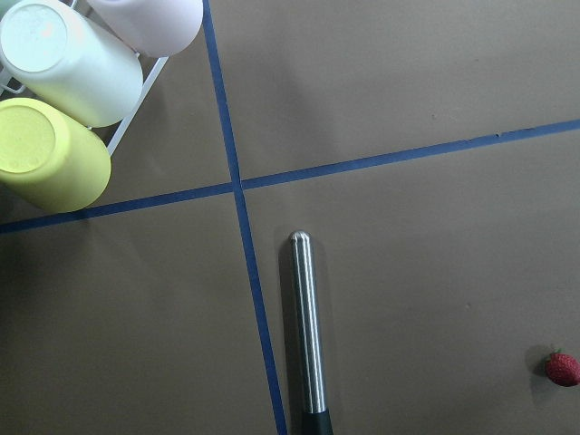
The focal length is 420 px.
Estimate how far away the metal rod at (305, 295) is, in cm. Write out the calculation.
Actual span ≈ 17.3 cm
Edge pixels: (300, 231), (316, 412)
Span in the image = √((316 − 300)² + (412 − 231)²) = 182 px
Distance from the camera = focal length × actual span ÷ span in the image = 420 × 17.3 ÷ 182 = 39.9 cm
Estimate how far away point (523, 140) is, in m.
0.420
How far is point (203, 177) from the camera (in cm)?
41.9
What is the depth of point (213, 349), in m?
0.420
